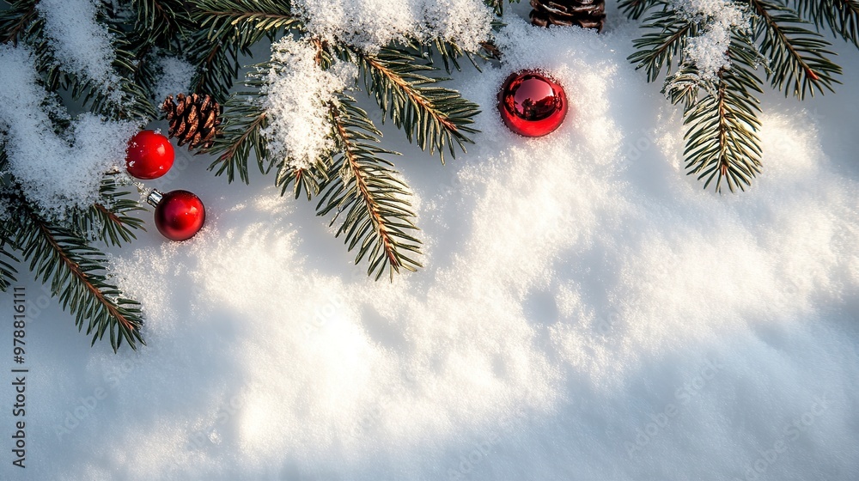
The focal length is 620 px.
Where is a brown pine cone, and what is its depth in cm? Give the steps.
Pixel: (193, 119)
Opposite edges: (167, 98), (215, 136)
Size in pixels = sqrt((215 - 167)^2 + (136 - 98)^2) = 61 px
True size ≈ 4.4 cm
Distance = focal length * true size / size in pixels = 620 * 4.4 / 61 = 44.7 cm
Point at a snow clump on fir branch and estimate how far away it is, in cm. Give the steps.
Pixel: (301, 101)
Opposite edges: (298, 167), (303, 39)
Size in pixels = sqrt((303 - 298)^2 + (167 - 39)^2) = 128 px
True size ≈ 8.4 cm
Distance = focal length * true size / size in pixels = 620 * 8.4 / 128 = 40.7 cm
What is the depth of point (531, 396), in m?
0.46
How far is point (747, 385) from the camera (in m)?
0.45
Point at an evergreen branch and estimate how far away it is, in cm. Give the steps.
Pixel: (368, 195)
Opposite edges: (341, 95), (392, 279)
Size in pixels = sqrt((392 - 341)^2 + (279 - 95)^2) = 191 px
True size ≈ 13.2 cm
Distance = focal length * true size / size in pixels = 620 * 13.2 / 191 = 42.8 cm
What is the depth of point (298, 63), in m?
0.41
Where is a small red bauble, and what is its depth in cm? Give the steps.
Pixel: (532, 104)
Opposite edges: (501, 88), (563, 119)
Size in pixels = sqrt((563 - 501)^2 + (119 - 88)^2) = 69 px
True size ≈ 4.9 cm
Distance = focal length * true size / size in pixels = 620 * 4.9 / 69 = 44.0 cm
